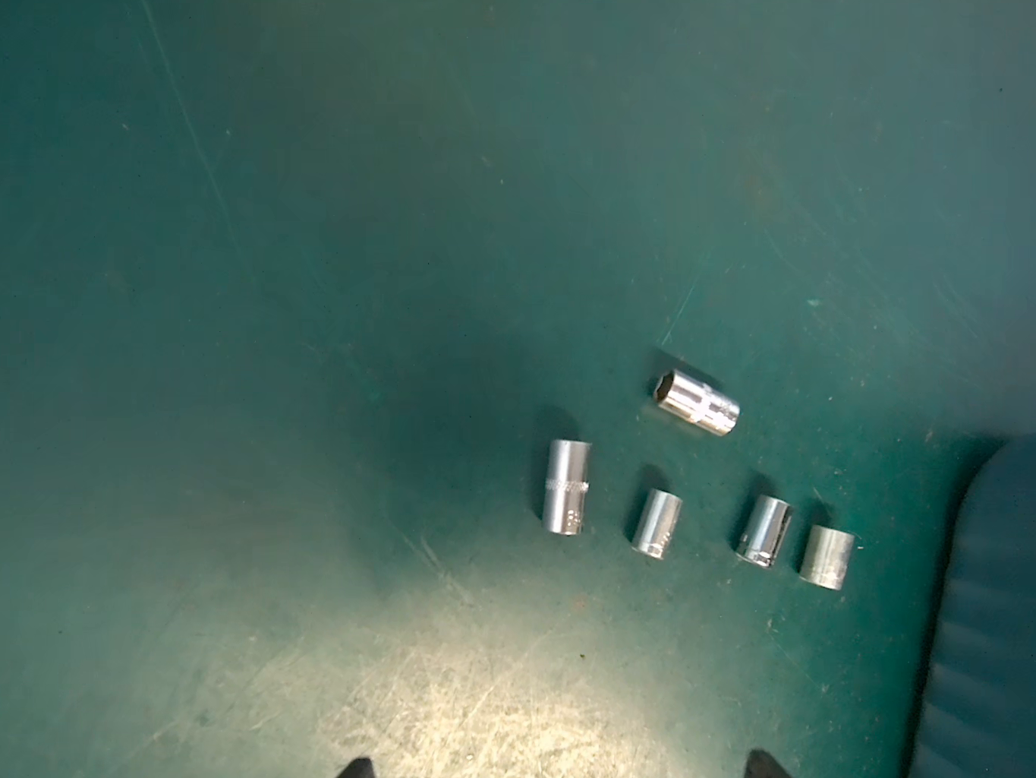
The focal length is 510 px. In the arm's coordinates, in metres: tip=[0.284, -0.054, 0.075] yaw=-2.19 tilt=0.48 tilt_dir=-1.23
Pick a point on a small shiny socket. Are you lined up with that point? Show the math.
Small shiny socket: pixel (565, 486)
Where the gripper would land: (506, 612)
Error right in the picture ≈ 0.015 m
Error up in the picture ≈ 0.037 m
Picture right, in the arm's axes = (cos(yaw), sin(yaw)) = (cos(-2.19), sin(-2.19)) = (-0.580, -0.814)
Picture up, in the arm's axes = (-sin(yaw), cos(yaw)) = (0.814, -0.580)
Move = error right × picture right + error up × picture up = 0.015 × (-0.580, -0.814) + 0.037 × (0.814, -0.580) = (0.021, -0.034) m
New position = tip + move = (0.284, -0.054) + (0.021, -0.034) = (0.305, -0.088) m
Distance to move = √(0.021² + (-0.034)²) = 0.040 m
Lined up (within 0.02 m)? 0.040 ≥ 0.02, so no
